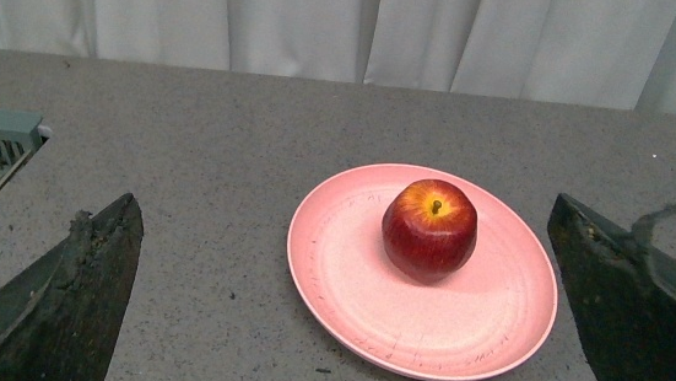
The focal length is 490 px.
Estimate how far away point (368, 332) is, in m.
0.38
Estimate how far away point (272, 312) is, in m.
0.40
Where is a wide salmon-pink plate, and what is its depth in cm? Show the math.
Position in the image: (471, 327)
Edges: (297, 210), (546, 335)
Size in pixels = √((546 - 297)² + (335 - 210)²) = 279 px
Actual size ≈ 22.2 cm
Depth = focal length × actual size / size in pixels = 490 × 22.2 / 279 = 39.0 cm
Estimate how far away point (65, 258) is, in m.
0.08
